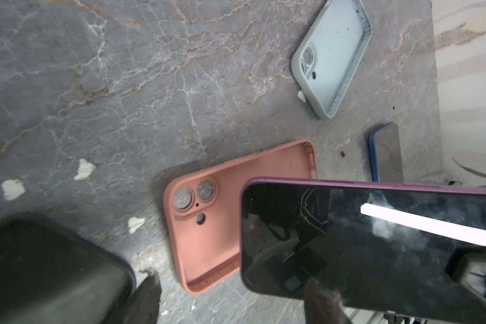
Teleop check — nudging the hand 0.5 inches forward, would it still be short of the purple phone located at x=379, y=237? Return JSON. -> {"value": true}
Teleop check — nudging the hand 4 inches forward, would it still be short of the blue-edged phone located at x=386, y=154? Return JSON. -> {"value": true}
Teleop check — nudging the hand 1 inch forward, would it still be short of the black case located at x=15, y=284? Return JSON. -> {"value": false}
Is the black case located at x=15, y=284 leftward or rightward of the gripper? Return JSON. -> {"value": "left"}
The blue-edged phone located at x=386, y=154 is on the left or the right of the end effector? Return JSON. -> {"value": "right"}
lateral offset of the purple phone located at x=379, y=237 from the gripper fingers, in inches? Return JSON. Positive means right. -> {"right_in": 3.1}
